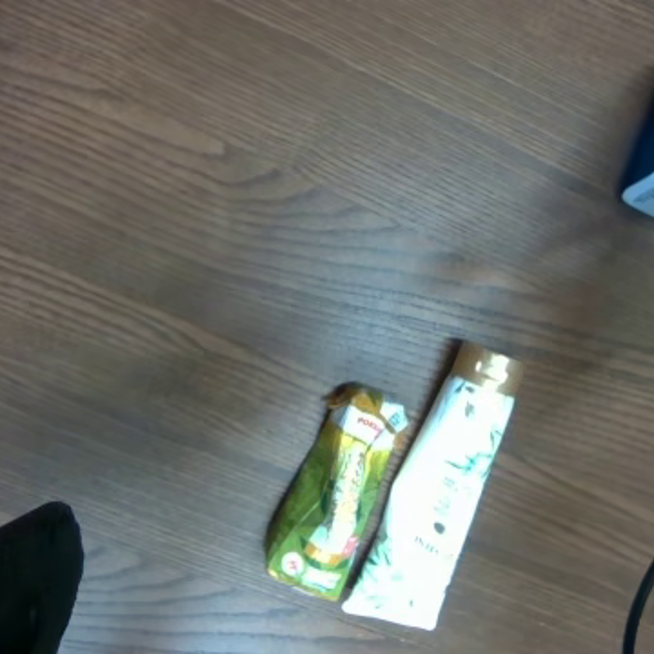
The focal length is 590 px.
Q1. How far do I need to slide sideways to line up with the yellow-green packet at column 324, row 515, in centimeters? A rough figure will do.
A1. Left 4 cm.

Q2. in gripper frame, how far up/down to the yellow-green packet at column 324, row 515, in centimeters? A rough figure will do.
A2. Down 20 cm.

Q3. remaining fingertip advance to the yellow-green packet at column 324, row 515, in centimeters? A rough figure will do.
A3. 22 cm.

